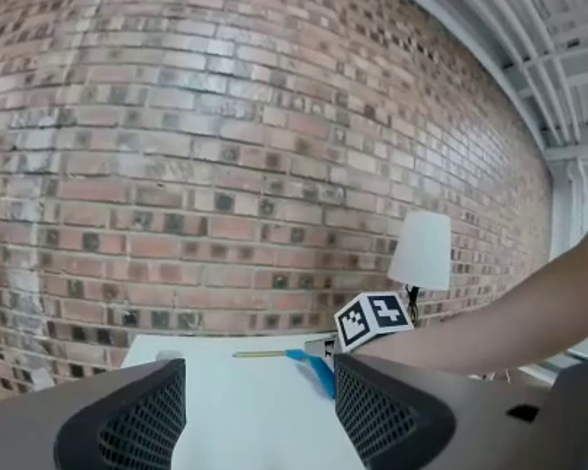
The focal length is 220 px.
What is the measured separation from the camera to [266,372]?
41.3cm

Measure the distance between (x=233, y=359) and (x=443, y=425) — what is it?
49.2 cm

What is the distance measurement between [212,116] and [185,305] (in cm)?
47.2

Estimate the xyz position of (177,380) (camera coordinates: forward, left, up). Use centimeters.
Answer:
(7.3, 4.8, -6.2)

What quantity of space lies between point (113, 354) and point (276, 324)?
450 millimetres

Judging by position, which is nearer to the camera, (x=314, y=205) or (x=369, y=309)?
(x=369, y=309)

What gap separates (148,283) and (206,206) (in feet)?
0.76

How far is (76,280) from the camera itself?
366 mm

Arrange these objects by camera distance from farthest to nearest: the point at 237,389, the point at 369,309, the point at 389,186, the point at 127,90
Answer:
the point at 389,186, the point at 127,90, the point at 237,389, the point at 369,309

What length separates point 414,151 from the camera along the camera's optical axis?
2.493ft

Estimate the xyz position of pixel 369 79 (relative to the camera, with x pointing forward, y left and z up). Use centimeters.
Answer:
(66.8, -26.9, 53.8)

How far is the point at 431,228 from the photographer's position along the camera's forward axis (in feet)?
1.58

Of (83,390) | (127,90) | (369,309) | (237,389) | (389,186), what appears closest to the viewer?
(83,390)

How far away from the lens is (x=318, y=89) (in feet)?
1.94

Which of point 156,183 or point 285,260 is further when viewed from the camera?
point 285,260

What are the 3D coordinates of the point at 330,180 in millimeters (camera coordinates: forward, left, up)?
(618, -104, 155)

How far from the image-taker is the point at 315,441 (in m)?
0.25

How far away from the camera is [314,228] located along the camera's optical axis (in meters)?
0.61

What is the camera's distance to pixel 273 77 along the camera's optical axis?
1.760ft

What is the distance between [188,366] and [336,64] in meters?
0.93

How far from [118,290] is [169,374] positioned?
0.51 metres

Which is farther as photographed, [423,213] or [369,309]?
[423,213]

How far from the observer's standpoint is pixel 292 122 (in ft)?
1.85
